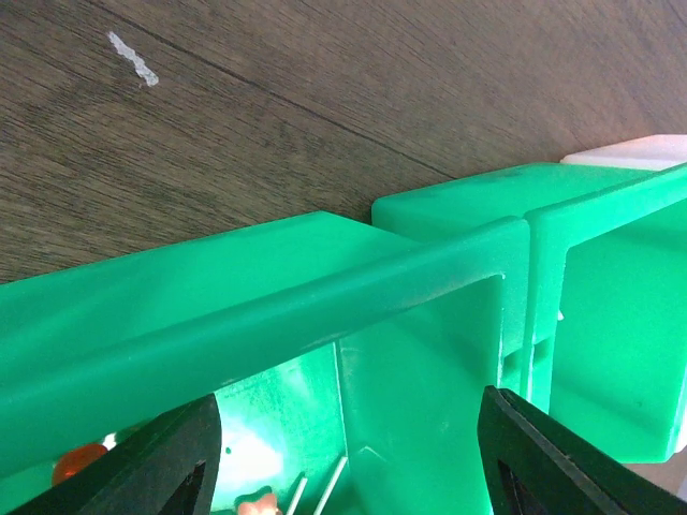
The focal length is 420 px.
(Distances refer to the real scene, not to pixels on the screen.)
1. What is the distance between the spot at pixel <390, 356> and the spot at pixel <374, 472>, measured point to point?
Close to 6.8 centimeters.
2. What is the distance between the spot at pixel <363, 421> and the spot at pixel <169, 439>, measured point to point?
Close to 11.1 centimeters.
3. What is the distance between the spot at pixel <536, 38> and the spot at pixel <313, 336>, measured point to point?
Close to 18.9 centimeters.
